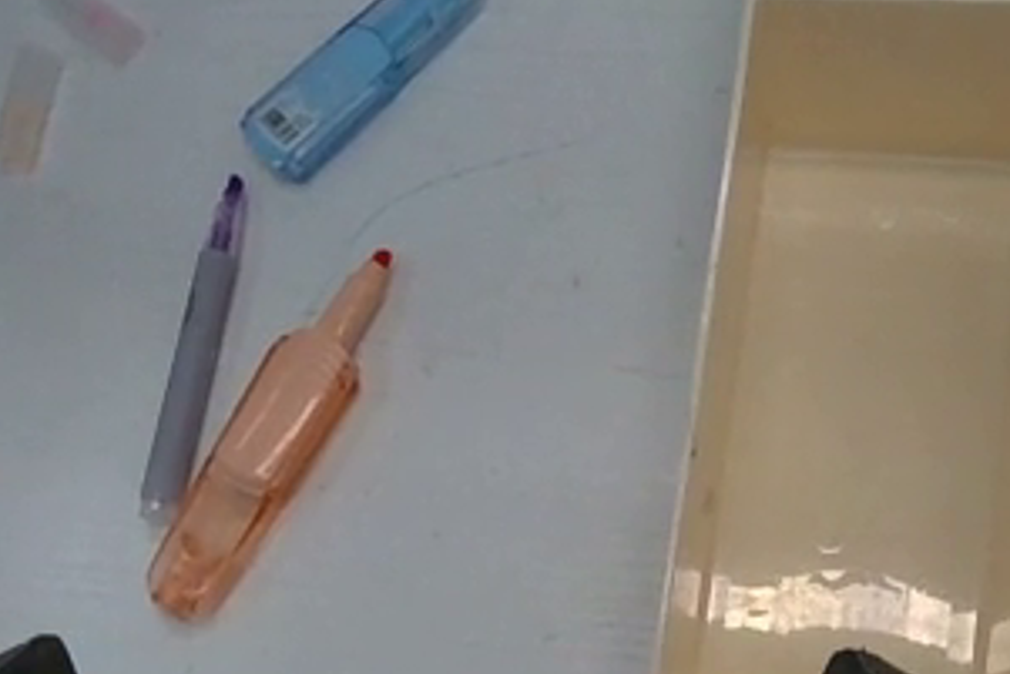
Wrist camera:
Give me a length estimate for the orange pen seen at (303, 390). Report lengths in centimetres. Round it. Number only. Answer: 12
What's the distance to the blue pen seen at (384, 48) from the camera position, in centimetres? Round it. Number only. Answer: 38
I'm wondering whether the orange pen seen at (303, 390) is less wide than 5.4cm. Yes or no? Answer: Yes.
